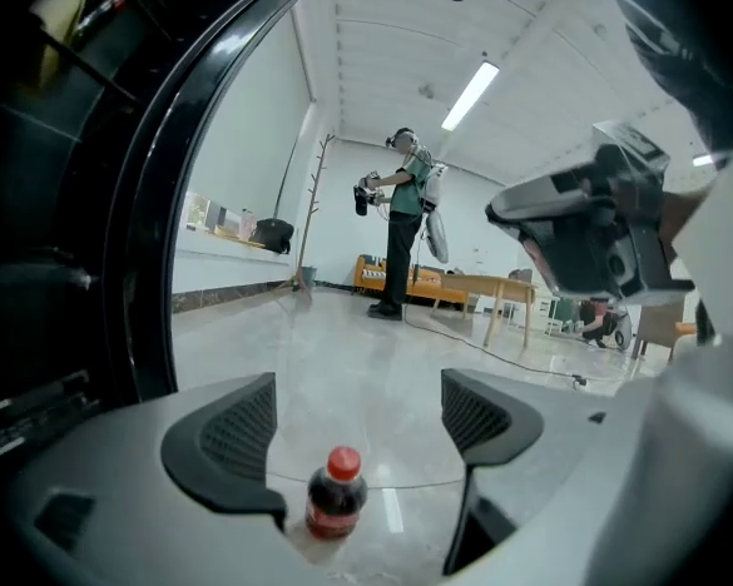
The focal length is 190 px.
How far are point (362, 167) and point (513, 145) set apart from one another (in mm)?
2673

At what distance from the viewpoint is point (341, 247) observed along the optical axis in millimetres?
3044

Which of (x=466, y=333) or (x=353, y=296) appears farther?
(x=353, y=296)

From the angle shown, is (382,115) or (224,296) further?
(382,115)

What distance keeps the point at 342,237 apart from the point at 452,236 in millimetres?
1983

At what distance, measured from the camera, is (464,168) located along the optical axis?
9.838 feet

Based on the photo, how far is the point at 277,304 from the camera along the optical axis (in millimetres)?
1282

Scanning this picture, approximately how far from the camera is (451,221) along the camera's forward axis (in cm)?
315.5

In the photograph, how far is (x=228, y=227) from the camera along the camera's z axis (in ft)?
3.90

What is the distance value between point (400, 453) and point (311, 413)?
20.0cm

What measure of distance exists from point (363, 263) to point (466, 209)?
2.35 metres

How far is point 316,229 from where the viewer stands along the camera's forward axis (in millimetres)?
2951

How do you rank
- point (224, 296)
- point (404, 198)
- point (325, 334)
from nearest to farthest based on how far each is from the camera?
point (325, 334), point (224, 296), point (404, 198)

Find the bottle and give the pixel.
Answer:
[333, 496]

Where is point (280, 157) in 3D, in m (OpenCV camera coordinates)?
(-0.917, -1.437, 1.615)

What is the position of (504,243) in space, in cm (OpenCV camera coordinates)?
(279.7, -97.4, 326.7)

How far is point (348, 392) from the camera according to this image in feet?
1.55

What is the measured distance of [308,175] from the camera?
6.720 ft
